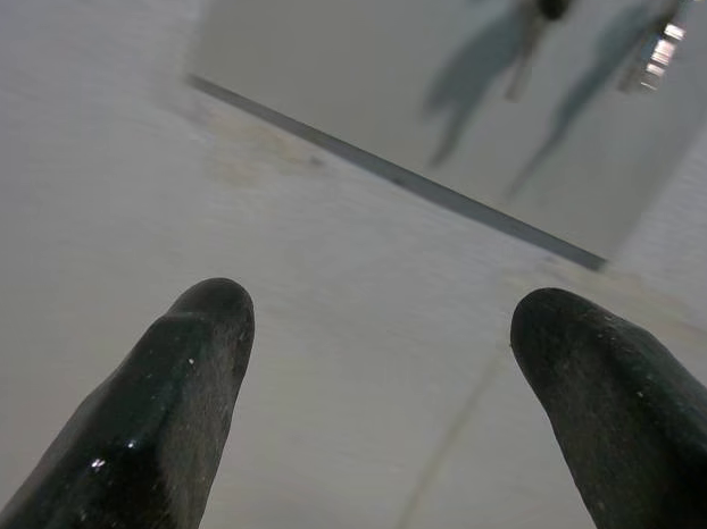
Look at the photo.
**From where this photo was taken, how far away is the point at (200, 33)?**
About 12 in.

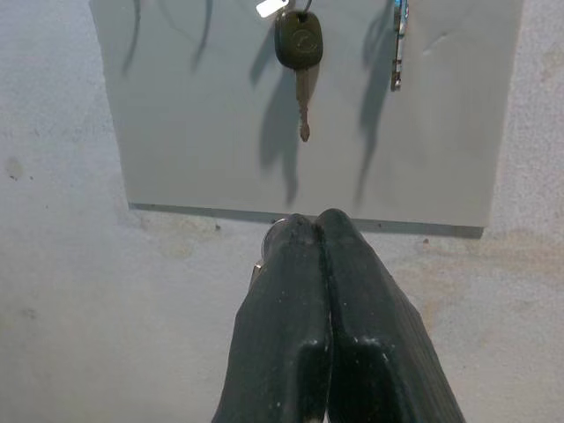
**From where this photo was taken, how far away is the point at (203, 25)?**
About 10 in.

